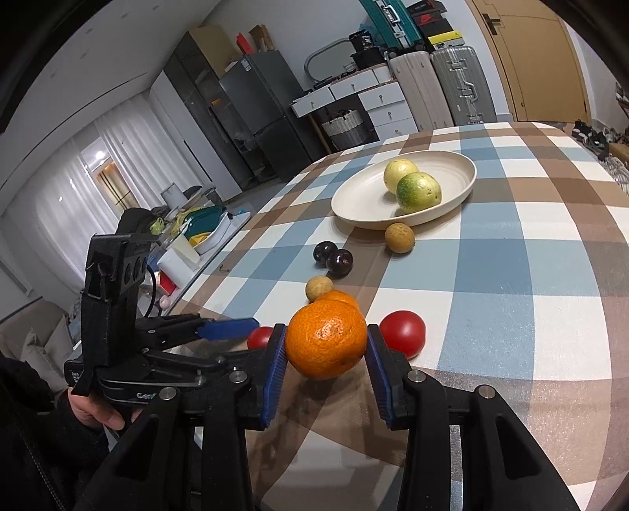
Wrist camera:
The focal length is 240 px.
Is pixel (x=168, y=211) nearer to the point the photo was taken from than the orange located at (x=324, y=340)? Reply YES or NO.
NO
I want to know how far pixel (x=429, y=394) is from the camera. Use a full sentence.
The estimated depth of pixel (x=429, y=394) from the camera is 66 millimeters.
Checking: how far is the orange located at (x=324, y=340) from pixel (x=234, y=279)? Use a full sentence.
The distance from the orange located at (x=324, y=340) to pixel (x=234, y=279) is 283 millimeters.
